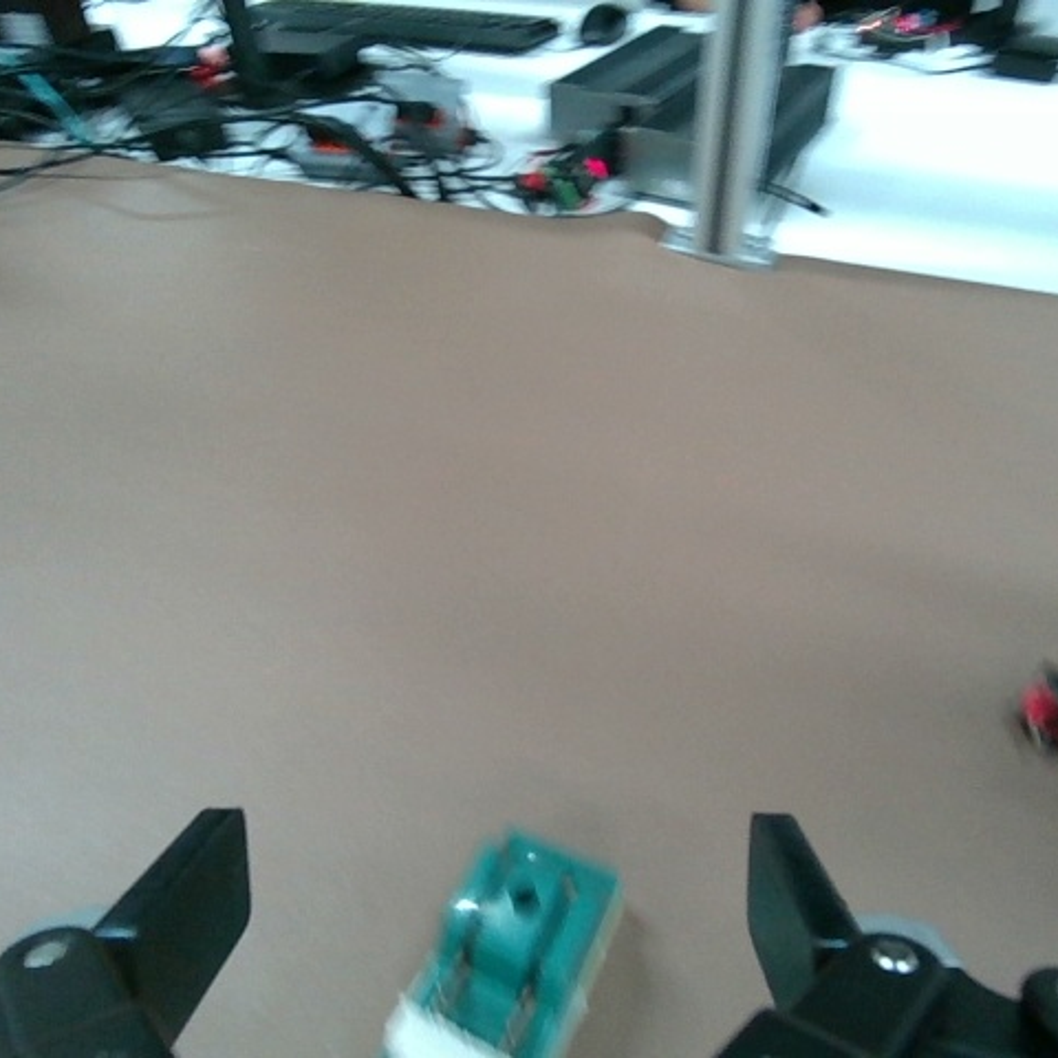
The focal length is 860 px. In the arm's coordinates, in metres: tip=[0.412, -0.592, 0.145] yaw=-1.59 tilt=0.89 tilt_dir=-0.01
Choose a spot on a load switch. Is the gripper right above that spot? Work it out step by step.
Load switch: at (512, 959)
Spot straight below the gripper: (525, 1044)
Gap right in the image ≈ -0.003 m
Gap up in the image ≈ 0.020 m
Image right, in the arm's axes = (cos(yaw), sin(yaw)) = (cos(-1.59), sin(-1.59)) = (-0.019, -1.000)
Image up, in the arm's axes = (-sin(yaw), cos(yaw)) = (1.000, -0.019)
Move = gap right × image right + gap up × image up = -0.003 × (-0.019, -1.000) + 0.020 × (1.000, -0.019) = (0.020, 0.003) m
New position = tip + move = (0.412, -0.592) + (0.020, 0.003) = (0.432, -0.589) m
Length of the move = √(0.020² + 0.003²) = 0.02022 m
Lined up (within 0.02 m)? 0.02022 ≥ 0.02, so no
